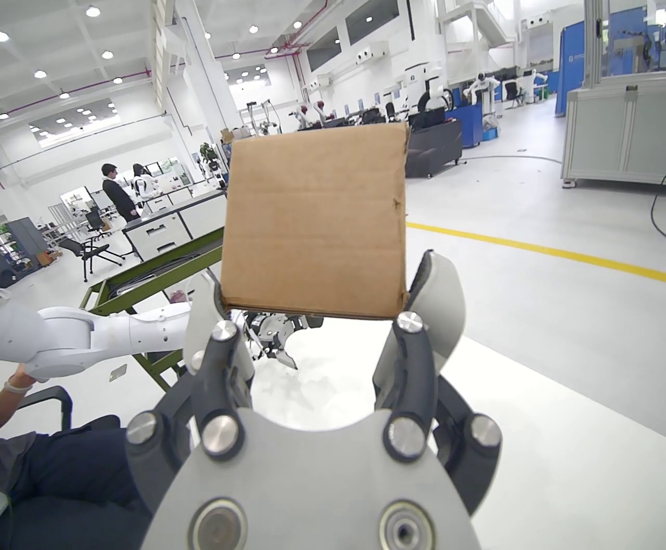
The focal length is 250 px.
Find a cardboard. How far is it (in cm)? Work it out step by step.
Pixel: (315, 226)
Opposite edges: (313, 313), (315, 130)
Span in pixels = sqrt((315 - 313)^2 + (313 - 130)^2) = 183 px
True span ≈ 7.8 cm
Distance from the camera = focal length * true span / span in pixels = 250 * 7.8 / 183 = 10.7 cm
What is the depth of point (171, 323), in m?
0.480
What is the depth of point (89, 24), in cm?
353.7
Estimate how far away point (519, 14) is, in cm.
450.2
